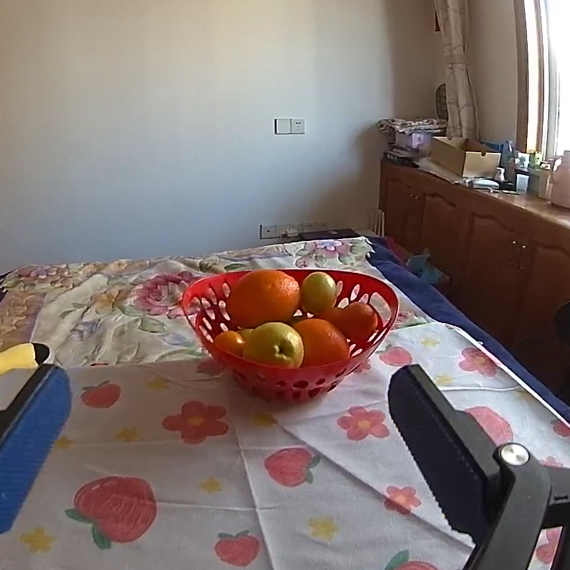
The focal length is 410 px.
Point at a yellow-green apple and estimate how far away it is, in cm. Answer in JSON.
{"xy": [275, 344], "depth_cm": 37.2}
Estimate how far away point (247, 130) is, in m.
2.133
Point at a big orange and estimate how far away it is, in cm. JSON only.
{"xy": [265, 294], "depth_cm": 48.2}
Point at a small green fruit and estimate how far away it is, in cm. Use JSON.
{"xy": [317, 291], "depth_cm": 50.9}
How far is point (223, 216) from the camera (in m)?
2.289
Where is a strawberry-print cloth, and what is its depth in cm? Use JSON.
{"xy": [236, 482], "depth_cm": 33.0}
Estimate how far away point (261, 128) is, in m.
2.140
